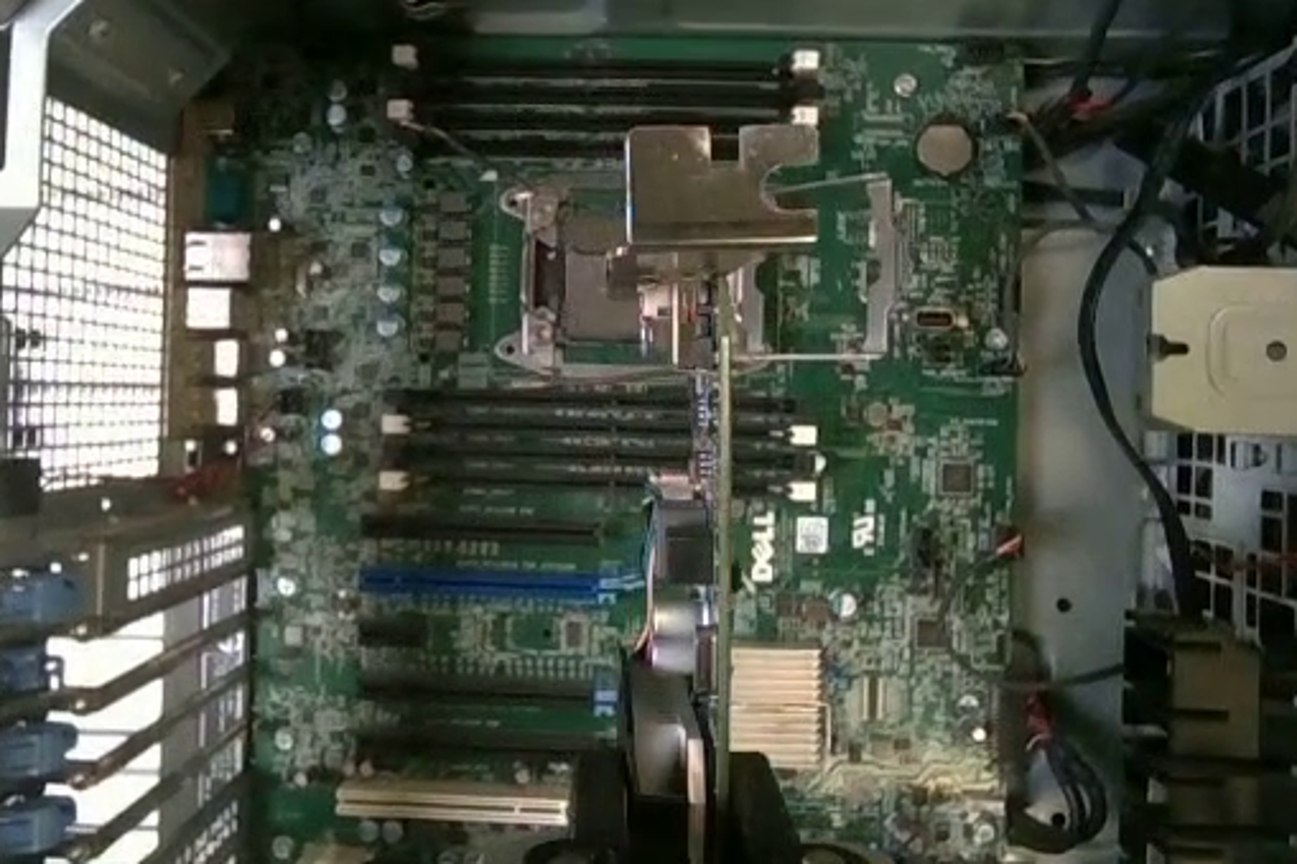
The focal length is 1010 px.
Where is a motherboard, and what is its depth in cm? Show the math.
Location: (475, 391)
Endpoints: (245, 457), (1015, 457)
Size in pixels = 1015 − 245 = 770 px
Actual size ≈ 29.0 cm
Distance = focal length × actual size ÷ size in pixels = 1010 × 29.0 ÷ 770 = 38.0 cm
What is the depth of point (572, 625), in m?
0.378
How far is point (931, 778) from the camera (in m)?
0.371
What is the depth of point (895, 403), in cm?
37.4
